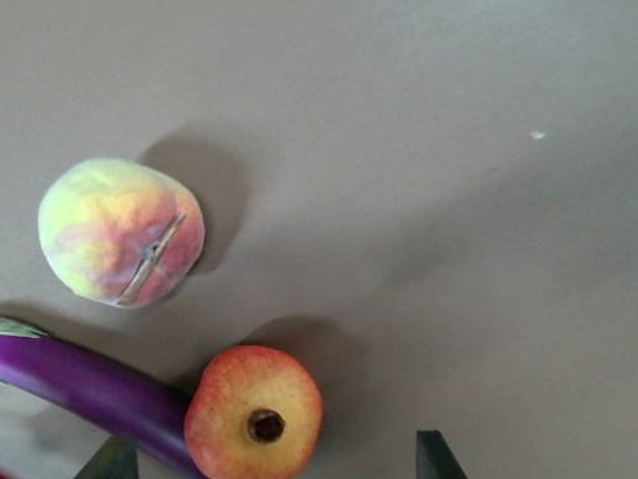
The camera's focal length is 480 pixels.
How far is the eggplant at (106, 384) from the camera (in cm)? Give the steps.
True span ≈ 3.7 cm
Edge pixels: (88, 419), (118, 363)
Span in the image = √((118 − 88)² + (419 − 363)²) = 64 px
Depth = focal length × true span ÷ span in the image = 480 × 3.7 ÷ 64 = 27.8 cm
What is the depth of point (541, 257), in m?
0.247
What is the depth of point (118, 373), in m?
0.292
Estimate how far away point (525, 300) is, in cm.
25.5
